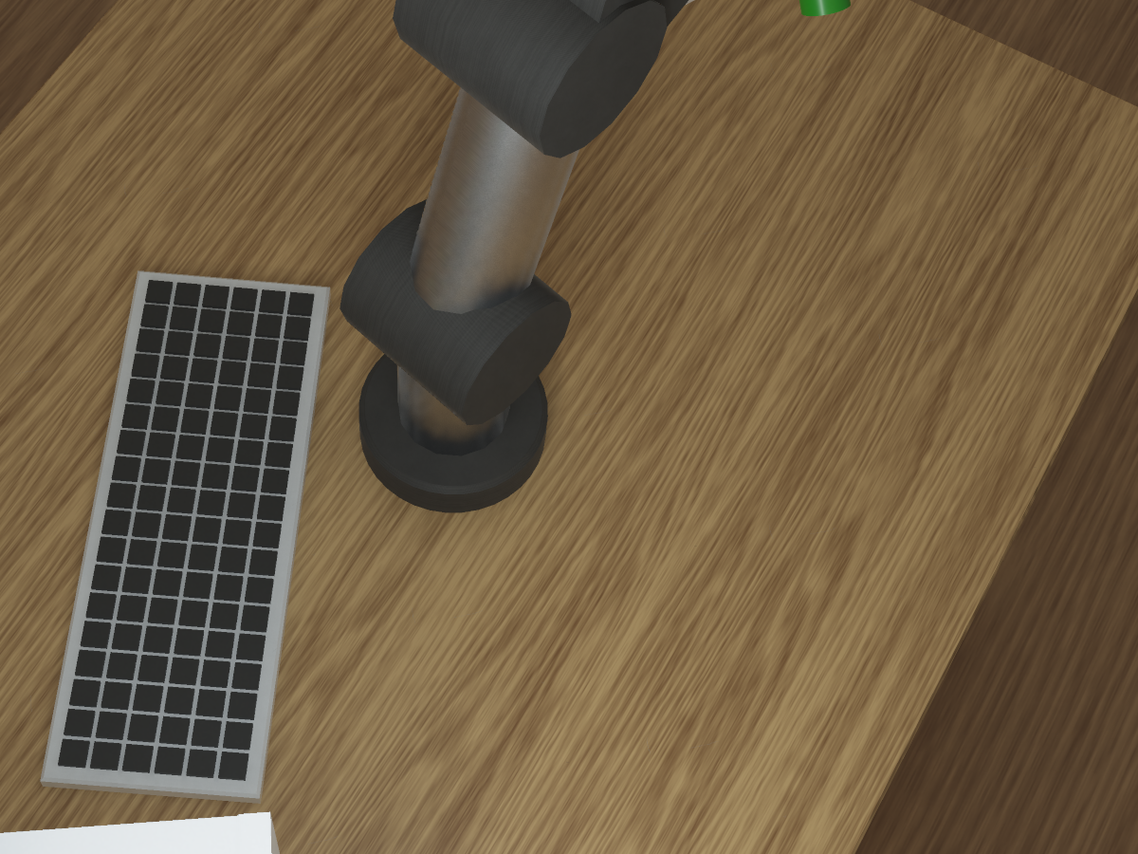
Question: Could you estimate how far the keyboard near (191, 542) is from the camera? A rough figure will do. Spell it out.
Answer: one hundred twenty-eight centimetres

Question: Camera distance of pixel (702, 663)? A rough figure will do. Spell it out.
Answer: one hundred twenty-seven centimetres

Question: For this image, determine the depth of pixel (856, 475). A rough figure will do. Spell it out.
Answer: one hundred thirty-four centimetres

